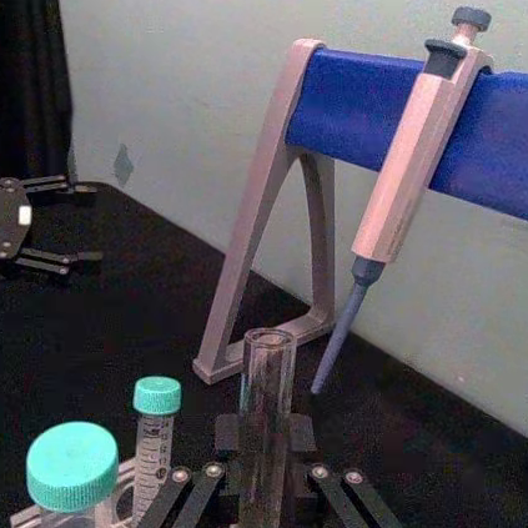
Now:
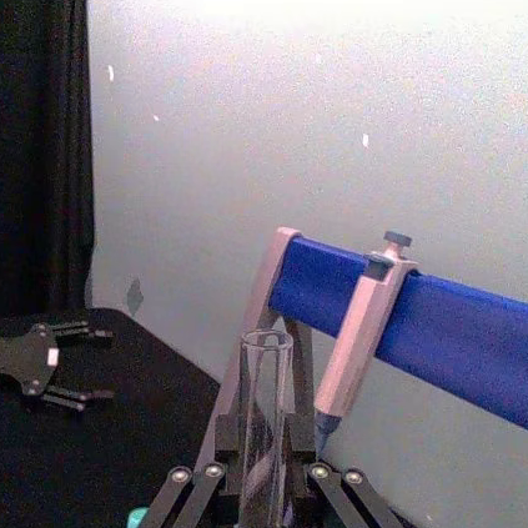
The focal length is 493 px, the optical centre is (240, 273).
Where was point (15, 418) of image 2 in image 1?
out of view
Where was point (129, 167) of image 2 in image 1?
[105, 8]
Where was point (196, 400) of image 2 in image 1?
[197, 268]
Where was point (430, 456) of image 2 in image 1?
[466, 318]
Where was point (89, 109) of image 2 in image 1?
out of view
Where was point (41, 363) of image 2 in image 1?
[12, 223]
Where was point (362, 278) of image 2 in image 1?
[422, 77]
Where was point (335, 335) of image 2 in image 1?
[375, 163]
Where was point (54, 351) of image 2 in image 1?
[26, 209]
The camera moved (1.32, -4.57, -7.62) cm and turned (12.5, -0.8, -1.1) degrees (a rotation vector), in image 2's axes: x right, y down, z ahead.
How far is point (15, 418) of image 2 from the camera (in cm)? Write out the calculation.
In image 1: out of view, so can't triangulate
Depth by eye: about 58.4 cm
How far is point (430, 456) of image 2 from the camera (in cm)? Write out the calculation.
In image 1: (466, 318)
Lens distortion: small
Without the rotation = (466, 318) rotated by (-12.5, 0.8, 1.1) degrees = (483, 436)
Disparity in x = 483 - 430 = 53 px
Pixels from centre = 483 - 240 = 243 px
Depth = (focal length * move right - pixels from centre * move ahead) / disparity = (493 * 1.32 - 243 * (-7.62)) / 53 = (650.76 - (-1851.66)) / 53 = 2502.42 / 53 = 47.2 cm
